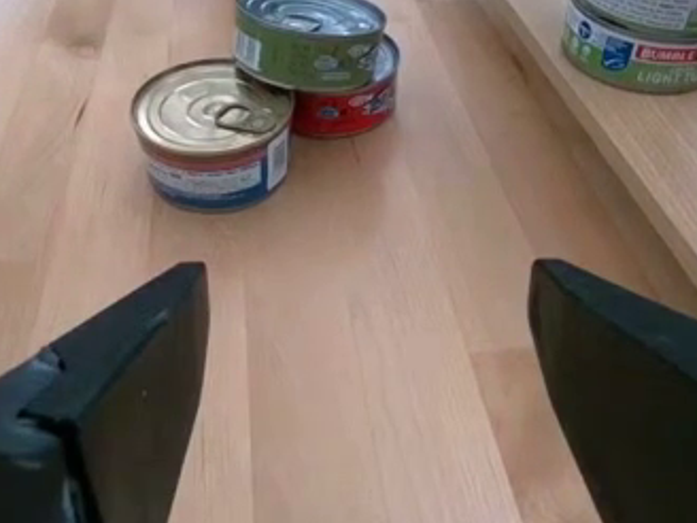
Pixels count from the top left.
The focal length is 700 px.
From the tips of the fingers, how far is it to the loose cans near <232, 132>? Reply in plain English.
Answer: Straight-line range from the fingertips to the loose cans near <232, 132>: 9.7 inches.
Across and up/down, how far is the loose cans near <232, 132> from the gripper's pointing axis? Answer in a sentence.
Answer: Aligning the claw with the loose cans near <232, 132> in the gripper's own frame takes 1.7 inches to the left and 1.9 inches down.
